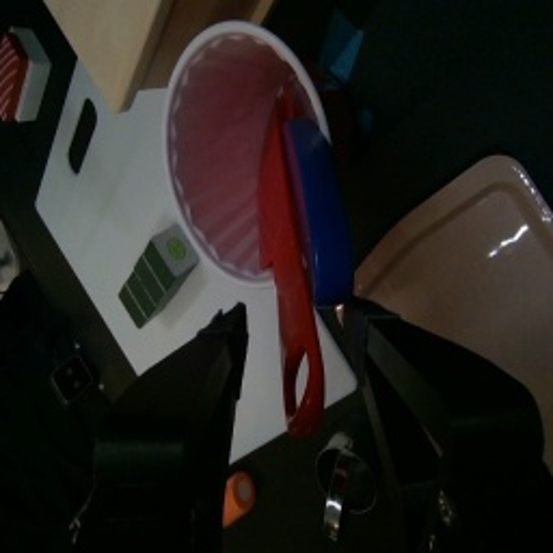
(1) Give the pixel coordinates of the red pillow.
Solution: This image doesn't seem to have a red pillow in it.
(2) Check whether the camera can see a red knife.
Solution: Yes.
